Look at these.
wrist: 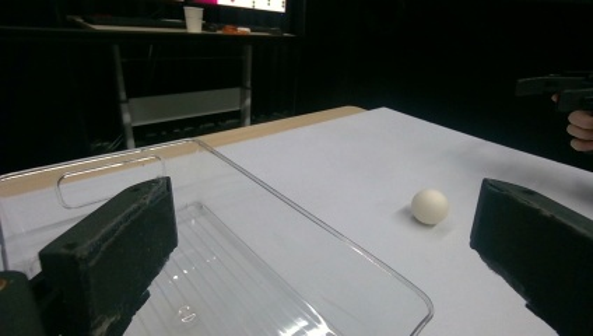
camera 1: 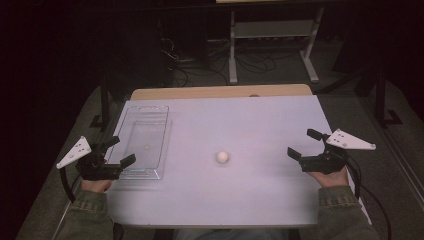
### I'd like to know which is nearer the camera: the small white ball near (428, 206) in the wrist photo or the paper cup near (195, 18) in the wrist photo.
the small white ball

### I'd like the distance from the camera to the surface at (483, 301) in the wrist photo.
10 inches

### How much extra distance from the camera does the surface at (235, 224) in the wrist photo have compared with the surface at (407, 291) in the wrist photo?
6 inches

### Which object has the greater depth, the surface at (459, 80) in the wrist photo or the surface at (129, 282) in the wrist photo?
the surface at (459, 80) in the wrist photo

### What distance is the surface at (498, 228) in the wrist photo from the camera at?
3 inches

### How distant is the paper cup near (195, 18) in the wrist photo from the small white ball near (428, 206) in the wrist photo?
55 inches

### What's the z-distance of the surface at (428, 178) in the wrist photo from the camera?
18 inches

